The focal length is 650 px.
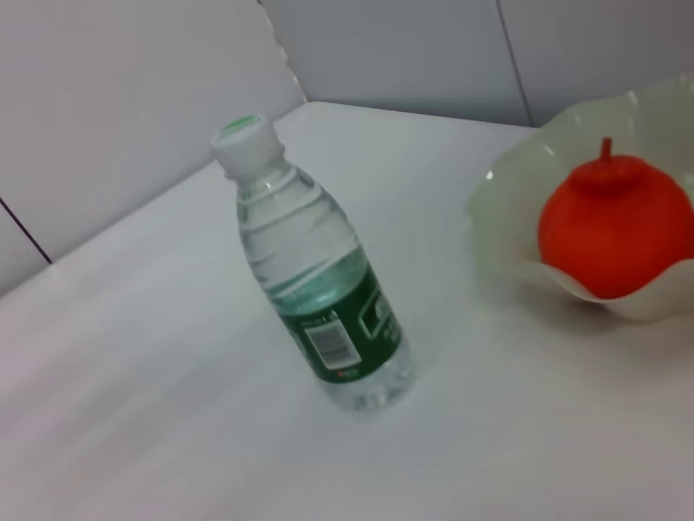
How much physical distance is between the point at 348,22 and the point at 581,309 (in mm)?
488

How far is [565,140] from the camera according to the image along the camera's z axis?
45.4cm

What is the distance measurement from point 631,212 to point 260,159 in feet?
0.65

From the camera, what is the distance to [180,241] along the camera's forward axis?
0.70 metres

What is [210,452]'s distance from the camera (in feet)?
1.37

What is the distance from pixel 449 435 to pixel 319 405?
0.308 feet

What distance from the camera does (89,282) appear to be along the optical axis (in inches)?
28.08

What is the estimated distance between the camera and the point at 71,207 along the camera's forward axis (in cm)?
80.7

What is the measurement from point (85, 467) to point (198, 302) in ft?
0.56

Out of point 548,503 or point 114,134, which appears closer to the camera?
point 548,503

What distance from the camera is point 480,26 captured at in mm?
598

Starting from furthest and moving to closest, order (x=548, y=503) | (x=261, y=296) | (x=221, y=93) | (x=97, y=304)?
(x=221, y=93) → (x=97, y=304) → (x=261, y=296) → (x=548, y=503)

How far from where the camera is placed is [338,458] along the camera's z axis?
1.215 feet

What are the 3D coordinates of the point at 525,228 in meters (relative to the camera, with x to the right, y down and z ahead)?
(0.111, -0.022, 0.428)

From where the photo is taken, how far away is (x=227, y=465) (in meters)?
0.40

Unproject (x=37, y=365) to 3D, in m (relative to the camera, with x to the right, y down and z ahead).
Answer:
(-0.289, 0.094, 0.604)

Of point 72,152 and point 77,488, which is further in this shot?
point 72,152

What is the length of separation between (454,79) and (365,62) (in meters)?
0.14

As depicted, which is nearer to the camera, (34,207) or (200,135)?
(34,207)

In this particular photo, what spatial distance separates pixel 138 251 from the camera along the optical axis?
73.1cm

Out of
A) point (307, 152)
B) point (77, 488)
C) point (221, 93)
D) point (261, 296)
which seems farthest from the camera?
point (221, 93)

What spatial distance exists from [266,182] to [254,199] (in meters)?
0.01

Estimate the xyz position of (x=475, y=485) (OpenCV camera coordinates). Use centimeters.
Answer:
(5.9, 10.8, 32.1)
